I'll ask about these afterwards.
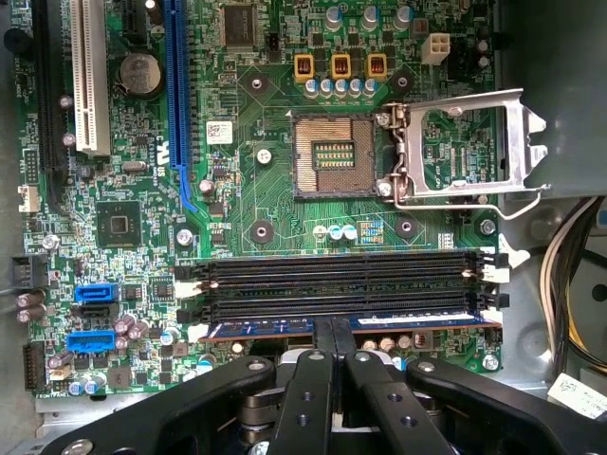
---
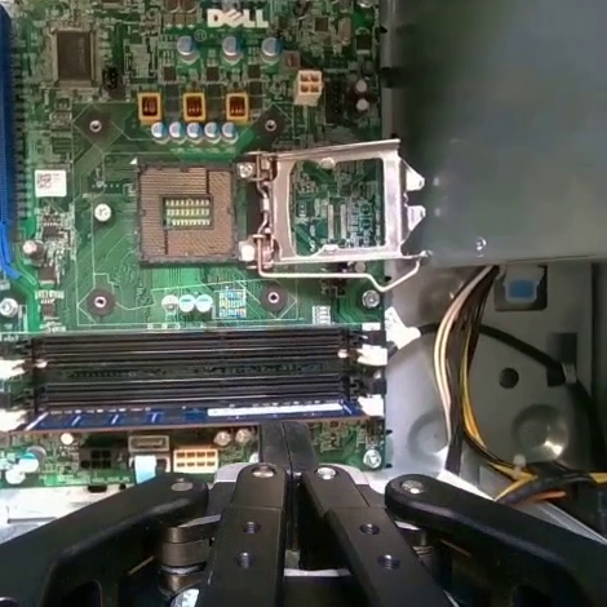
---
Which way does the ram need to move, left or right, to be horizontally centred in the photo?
Right.
